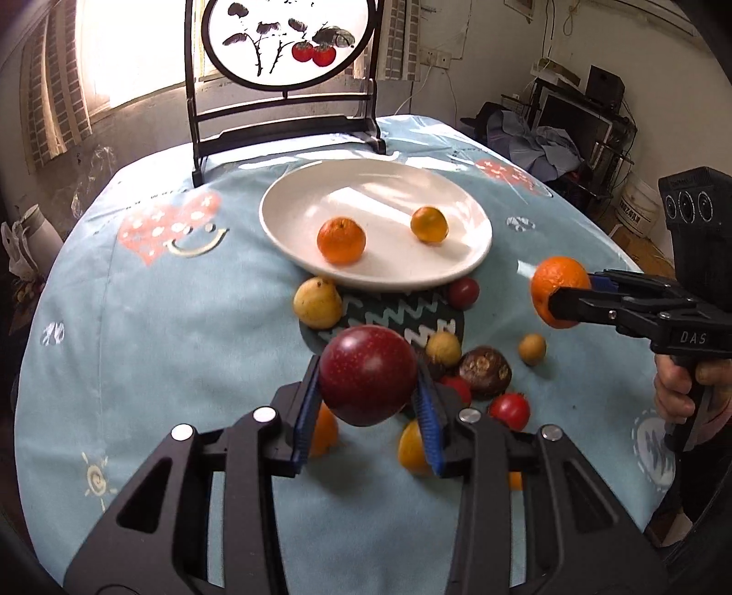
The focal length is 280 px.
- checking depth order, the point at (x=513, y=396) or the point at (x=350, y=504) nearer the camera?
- the point at (x=350, y=504)
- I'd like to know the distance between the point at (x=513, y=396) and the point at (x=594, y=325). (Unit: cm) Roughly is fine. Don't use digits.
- seventeen centimetres
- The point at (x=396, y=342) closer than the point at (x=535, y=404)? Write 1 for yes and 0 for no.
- 1
